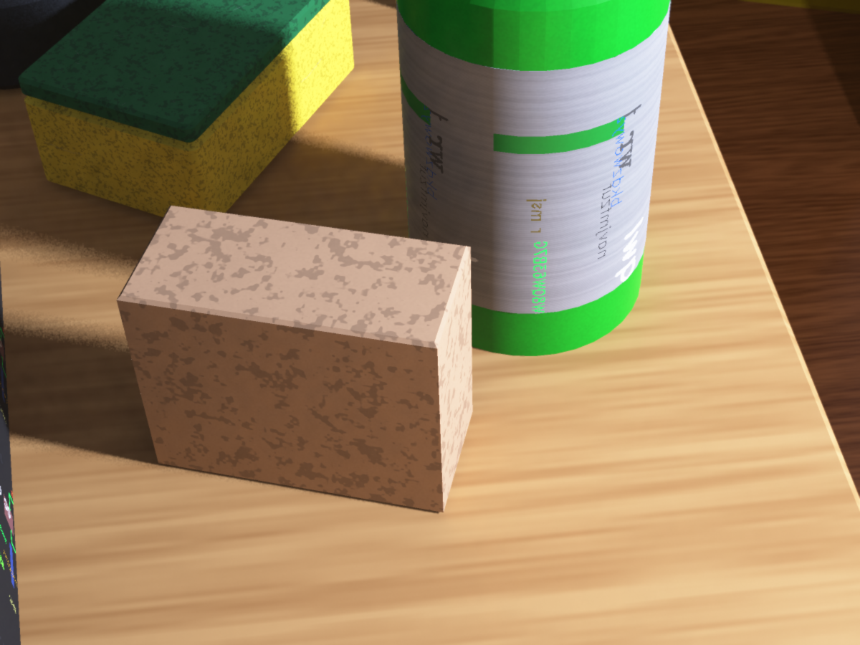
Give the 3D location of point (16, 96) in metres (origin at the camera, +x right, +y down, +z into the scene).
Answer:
(-0.128, -0.070, 0.440)

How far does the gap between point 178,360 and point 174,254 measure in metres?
0.023

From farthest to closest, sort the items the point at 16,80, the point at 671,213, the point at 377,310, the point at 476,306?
the point at 16,80 → the point at 671,213 → the point at 476,306 → the point at 377,310

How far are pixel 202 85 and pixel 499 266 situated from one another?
0.101m

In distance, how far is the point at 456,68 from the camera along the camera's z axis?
0.984 ft

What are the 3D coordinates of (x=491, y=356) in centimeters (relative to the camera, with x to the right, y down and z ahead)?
(1.5, 0.9, 35.5)

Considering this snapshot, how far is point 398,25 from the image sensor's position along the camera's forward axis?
31.5 cm

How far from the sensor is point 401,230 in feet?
1.279

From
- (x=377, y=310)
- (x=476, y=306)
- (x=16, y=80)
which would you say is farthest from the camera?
(x=16, y=80)

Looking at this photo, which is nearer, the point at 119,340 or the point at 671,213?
the point at 119,340

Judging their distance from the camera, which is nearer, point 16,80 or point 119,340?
point 119,340

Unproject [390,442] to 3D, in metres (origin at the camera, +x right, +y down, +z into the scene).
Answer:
(-0.008, 0.026, 0.307)

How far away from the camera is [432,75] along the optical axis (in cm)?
30.7

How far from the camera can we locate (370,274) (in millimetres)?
297

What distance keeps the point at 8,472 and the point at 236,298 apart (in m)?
0.078

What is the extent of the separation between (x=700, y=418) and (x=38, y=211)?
0.193 m

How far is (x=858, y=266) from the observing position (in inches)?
68.54

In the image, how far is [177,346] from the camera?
0.987ft

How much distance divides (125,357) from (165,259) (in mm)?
64

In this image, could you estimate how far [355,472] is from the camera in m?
0.317

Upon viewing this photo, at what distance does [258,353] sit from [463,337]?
46mm

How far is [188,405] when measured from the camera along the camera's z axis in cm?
31.4

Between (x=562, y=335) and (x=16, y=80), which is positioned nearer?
(x=562, y=335)
